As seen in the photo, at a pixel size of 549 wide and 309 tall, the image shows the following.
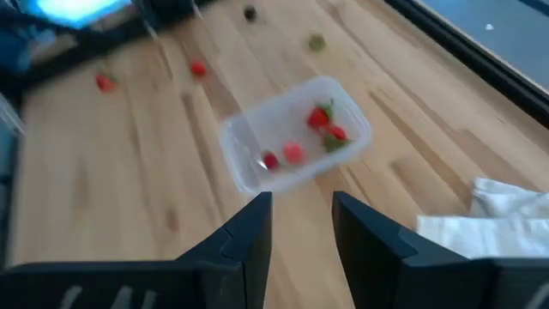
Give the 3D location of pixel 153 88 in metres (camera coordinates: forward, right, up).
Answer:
(0.508, -0.226, 0.125)

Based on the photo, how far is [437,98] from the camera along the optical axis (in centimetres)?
38.8

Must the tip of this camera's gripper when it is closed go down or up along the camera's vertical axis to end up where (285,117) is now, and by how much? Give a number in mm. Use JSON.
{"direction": "up", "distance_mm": 79}

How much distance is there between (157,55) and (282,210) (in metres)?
0.419

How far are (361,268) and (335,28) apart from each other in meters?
0.499

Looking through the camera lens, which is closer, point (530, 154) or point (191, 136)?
point (530, 154)

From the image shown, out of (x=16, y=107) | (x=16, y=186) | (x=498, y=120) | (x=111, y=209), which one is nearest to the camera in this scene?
(x=498, y=120)

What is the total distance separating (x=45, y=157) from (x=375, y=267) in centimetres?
58.9

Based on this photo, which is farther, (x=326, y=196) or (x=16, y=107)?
(x=16, y=107)

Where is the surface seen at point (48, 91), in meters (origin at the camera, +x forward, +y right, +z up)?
(0.566, -0.470, 0.135)

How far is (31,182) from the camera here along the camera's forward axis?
456 millimetres

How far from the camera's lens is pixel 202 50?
53.5 cm

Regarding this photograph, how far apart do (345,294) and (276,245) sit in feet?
0.303

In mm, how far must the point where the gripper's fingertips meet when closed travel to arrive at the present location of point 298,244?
236

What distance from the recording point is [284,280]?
31.3cm

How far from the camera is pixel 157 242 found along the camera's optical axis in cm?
36.3

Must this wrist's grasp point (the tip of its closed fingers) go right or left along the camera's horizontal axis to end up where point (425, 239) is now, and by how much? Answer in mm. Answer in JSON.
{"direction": "right", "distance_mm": 25}

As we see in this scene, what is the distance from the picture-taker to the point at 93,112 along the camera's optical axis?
509 mm

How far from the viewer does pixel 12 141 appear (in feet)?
1.684

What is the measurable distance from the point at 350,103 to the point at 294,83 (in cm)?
9.7

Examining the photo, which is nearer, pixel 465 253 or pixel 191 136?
pixel 465 253

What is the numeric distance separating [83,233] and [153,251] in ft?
0.395

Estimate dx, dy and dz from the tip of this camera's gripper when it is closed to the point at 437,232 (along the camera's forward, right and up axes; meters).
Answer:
(0.190, 0.163, -0.063)

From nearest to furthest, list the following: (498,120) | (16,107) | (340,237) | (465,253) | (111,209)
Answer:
(340,237) → (465,253) → (498,120) → (111,209) → (16,107)

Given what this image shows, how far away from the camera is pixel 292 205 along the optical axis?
1.160ft

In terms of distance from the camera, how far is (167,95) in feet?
1.615

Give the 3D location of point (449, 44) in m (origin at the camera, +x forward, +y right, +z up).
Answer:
(0.422, 0.263, 0.173)
